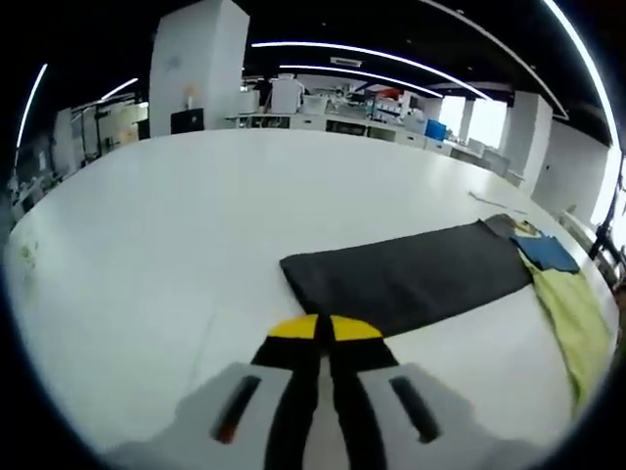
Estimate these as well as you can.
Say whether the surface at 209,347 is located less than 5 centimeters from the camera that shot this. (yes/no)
no
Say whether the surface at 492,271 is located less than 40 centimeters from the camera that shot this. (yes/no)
yes
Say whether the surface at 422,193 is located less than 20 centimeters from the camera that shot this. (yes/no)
no
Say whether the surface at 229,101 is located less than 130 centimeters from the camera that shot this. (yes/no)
no
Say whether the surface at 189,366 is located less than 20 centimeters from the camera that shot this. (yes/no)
yes
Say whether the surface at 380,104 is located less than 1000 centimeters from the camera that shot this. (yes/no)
yes
